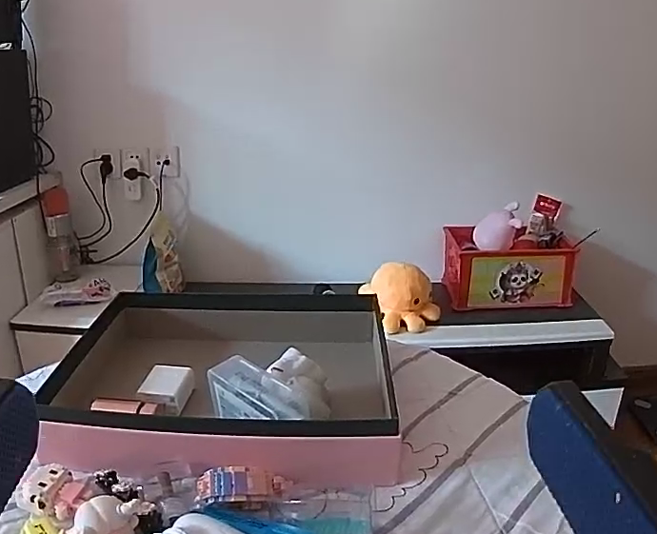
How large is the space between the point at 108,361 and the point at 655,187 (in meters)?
1.616

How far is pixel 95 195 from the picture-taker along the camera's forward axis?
5.141 feet

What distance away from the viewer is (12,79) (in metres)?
1.319

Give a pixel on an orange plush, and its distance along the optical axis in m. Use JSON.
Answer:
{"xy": [400, 293], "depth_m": 1.361}

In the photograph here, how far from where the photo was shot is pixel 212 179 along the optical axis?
1572 mm

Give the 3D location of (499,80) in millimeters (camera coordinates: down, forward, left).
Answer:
(-495, 1487, -470)

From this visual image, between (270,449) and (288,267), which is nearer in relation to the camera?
(270,449)

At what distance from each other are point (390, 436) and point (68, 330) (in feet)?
3.639

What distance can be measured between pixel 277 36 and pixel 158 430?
1278mm

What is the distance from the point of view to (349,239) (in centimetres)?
162.4

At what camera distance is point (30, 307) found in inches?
53.35

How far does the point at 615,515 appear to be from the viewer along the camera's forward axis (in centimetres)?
7.8

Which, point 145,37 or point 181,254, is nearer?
point 145,37

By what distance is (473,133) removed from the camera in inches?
60.34

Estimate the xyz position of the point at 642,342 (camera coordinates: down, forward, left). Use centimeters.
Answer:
(26.2, 173.2, -103.6)

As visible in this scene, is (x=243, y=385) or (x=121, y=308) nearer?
(x=243, y=385)

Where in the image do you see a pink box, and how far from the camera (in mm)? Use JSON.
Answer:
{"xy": [224, 441], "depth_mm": 398}

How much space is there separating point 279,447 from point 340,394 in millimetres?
139

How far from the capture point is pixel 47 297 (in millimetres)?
1351
